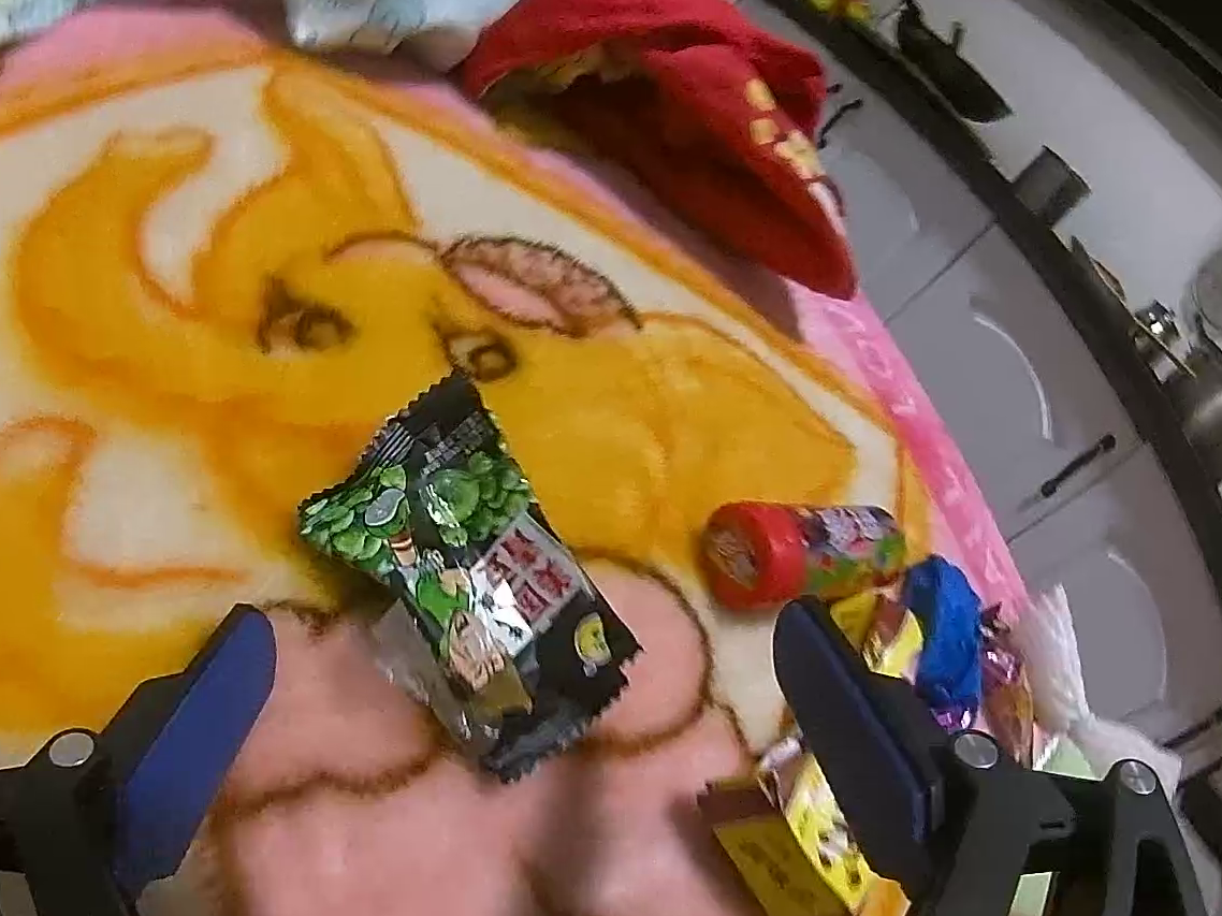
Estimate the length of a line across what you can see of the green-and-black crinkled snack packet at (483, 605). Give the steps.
True size ≈ 7.9 cm
Edge pixels: (372, 437), (573, 742)
Apparent size = √((573 − 372)² + (742 − 437)²) = 365 px
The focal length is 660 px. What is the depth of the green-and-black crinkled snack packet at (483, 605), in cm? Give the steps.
Depth = focal length × true size ÷ apparent size = 660 × 7.9 ÷ 365 = 14.3 cm
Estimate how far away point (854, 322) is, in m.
0.416
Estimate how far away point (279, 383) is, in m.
0.155
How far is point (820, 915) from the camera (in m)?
0.118
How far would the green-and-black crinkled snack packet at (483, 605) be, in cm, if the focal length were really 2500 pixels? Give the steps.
Depth = focal length × true size ÷ apparent size = 2500 × 7.9 ÷ 365 = 54.1 cm
